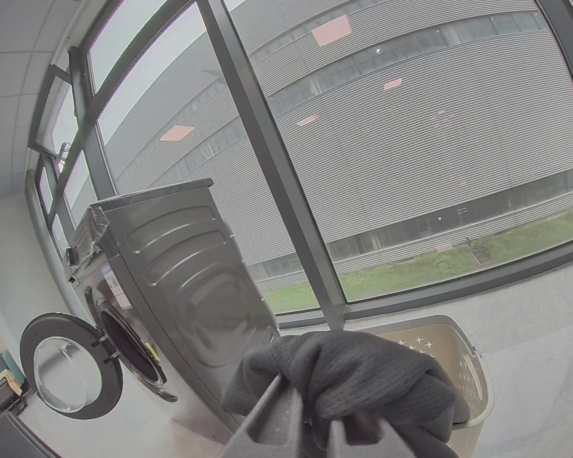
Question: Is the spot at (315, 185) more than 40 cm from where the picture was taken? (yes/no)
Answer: yes

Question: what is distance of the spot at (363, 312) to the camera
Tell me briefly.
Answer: The camera sees the spot at (363, 312) at a depth of 100.3 cm.

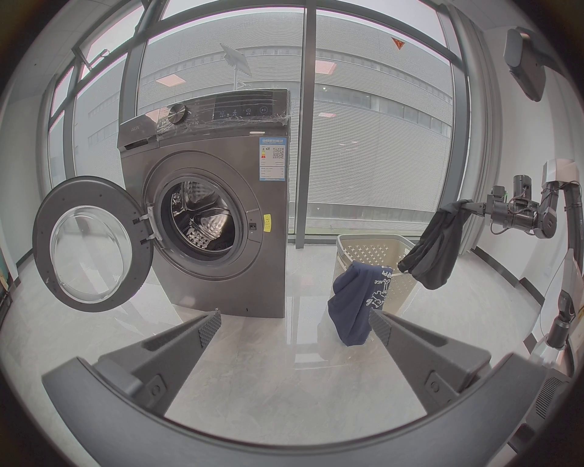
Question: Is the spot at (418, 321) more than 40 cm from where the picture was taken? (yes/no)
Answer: yes

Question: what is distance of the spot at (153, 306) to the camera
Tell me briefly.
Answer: The camera sees the spot at (153, 306) at a depth of 62.9 cm.

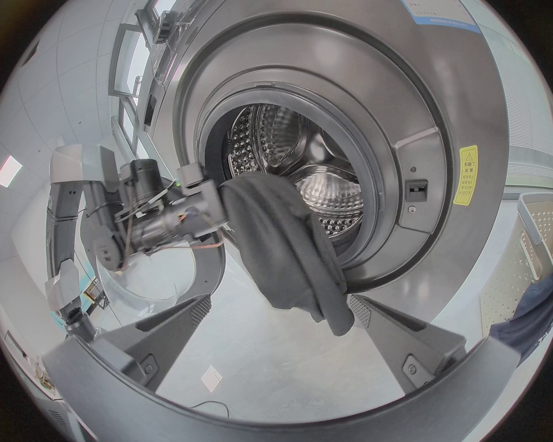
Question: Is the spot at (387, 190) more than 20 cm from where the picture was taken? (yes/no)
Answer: no

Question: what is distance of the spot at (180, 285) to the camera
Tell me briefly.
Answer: The camera sees the spot at (180, 285) at a depth of 37.0 cm.

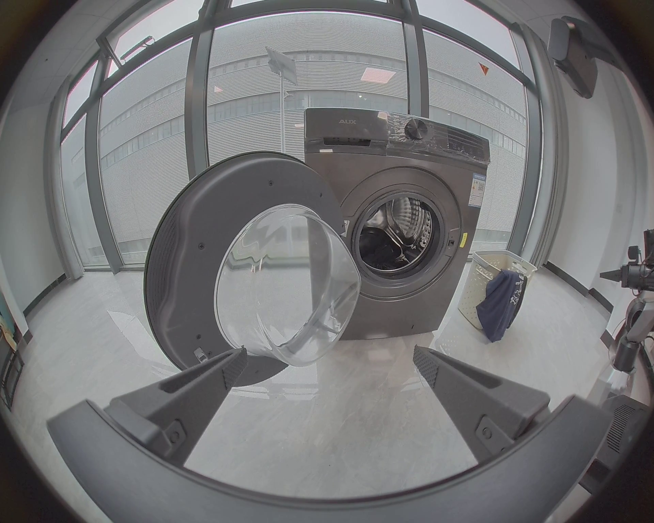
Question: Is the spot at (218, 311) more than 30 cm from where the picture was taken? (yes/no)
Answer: no

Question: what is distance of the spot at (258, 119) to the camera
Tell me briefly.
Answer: The camera sees the spot at (258, 119) at a depth of 93.2 cm.

